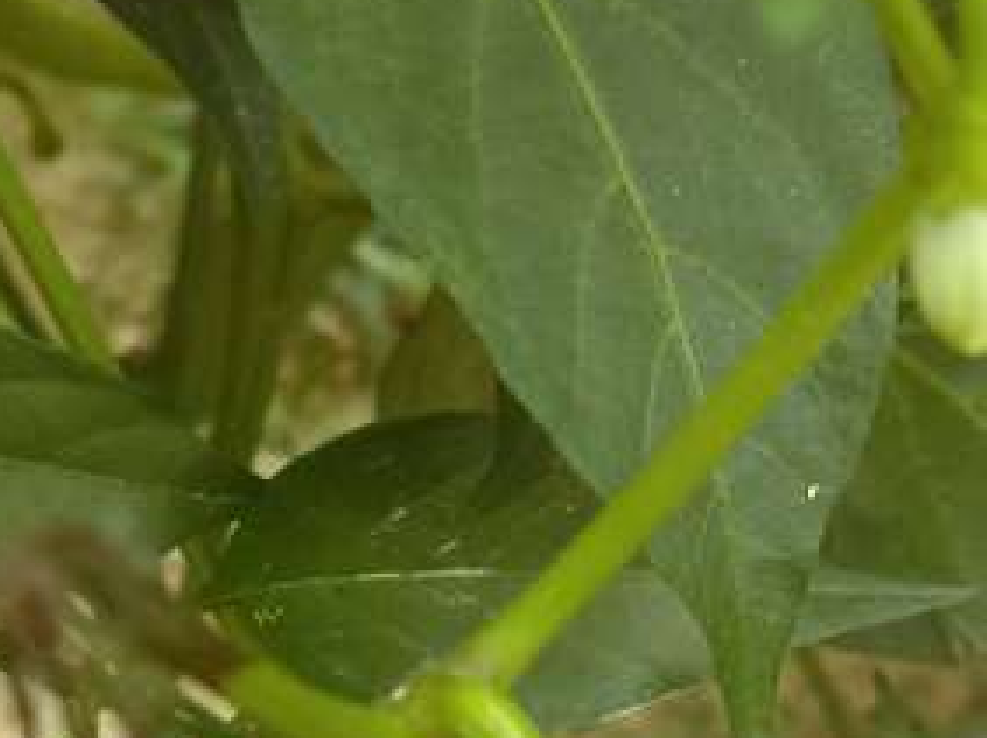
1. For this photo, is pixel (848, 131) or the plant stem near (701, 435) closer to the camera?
It's the plant stem near (701, 435).
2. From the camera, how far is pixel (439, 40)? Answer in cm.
About 39.9cm from the camera.
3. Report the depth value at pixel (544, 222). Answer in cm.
That's 39.3cm.
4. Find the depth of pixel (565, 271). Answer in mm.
Estimated at 391mm.
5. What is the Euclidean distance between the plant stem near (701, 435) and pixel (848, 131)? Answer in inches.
About 3.0in, straight-line.
